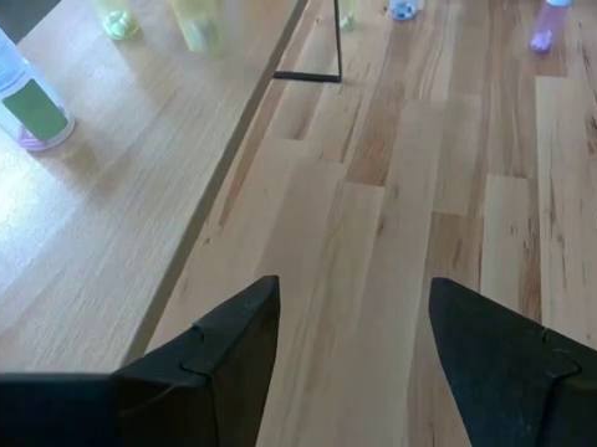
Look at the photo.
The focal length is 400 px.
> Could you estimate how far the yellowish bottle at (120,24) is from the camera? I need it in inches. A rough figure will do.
The yellowish bottle at (120,24) sits about 11in away.
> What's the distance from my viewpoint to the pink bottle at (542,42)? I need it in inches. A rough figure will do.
17in, roughly.
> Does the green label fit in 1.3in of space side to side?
Yes.
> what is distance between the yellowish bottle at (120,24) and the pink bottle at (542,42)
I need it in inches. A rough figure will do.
17in
